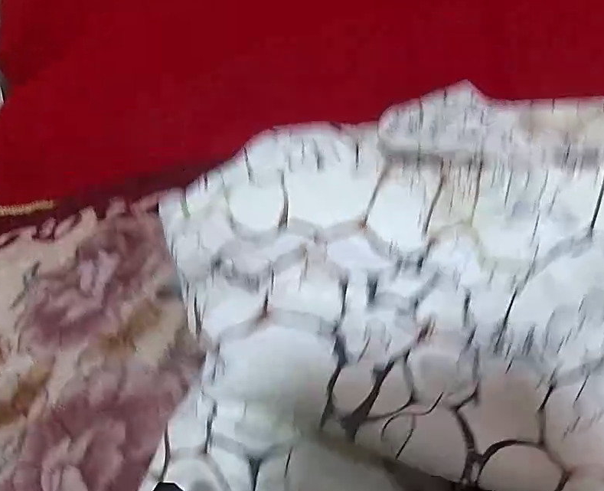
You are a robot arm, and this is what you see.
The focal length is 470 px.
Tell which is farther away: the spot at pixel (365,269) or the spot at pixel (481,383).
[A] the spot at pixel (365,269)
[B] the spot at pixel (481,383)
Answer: A
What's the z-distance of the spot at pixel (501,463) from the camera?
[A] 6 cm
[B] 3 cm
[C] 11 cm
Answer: C
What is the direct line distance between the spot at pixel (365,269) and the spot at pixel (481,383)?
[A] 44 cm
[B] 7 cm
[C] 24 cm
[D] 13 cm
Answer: B
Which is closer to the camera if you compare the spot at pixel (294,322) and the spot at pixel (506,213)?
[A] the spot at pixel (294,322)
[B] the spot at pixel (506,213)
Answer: A
